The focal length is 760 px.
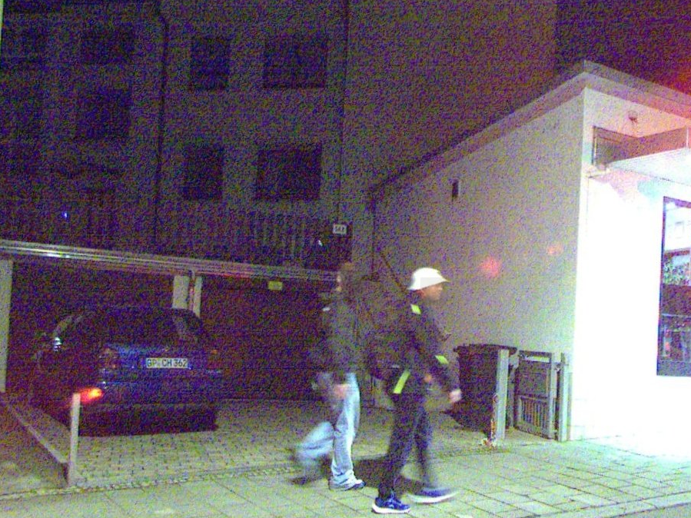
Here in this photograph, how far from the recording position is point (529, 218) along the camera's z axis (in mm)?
10079

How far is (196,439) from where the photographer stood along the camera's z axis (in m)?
7.82

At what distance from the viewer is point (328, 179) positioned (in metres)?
18.4

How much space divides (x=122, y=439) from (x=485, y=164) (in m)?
6.61

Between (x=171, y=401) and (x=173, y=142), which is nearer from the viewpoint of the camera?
(x=171, y=401)

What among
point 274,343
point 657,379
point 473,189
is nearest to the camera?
point 657,379

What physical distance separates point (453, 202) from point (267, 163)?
876 centimetres

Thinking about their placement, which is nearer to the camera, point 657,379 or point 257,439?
point 257,439

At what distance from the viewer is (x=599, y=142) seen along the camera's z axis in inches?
363

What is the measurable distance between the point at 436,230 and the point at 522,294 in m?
3.24

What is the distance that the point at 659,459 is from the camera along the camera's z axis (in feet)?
24.8

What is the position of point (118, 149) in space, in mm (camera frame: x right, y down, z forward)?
(-5755, -2643, 19256)

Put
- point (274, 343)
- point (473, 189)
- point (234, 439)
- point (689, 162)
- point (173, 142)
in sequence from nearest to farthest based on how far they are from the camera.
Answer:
1. point (234, 439)
2. point (689, 162)
3. point (473, 189)
4. point (274, 343)
5. point (173, 142)

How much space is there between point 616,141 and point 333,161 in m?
10.1

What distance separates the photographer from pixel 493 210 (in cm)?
1109

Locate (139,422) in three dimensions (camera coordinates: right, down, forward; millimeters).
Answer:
(-2378, 1811, 8559)

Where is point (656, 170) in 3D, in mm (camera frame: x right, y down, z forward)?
(3869, -1056, 9667)

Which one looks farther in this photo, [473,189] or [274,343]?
[274,343]

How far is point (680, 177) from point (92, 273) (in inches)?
349

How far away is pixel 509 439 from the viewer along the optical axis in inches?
328

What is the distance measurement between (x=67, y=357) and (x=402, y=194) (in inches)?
337

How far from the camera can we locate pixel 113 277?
12.4 m

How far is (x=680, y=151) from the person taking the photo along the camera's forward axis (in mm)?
8743
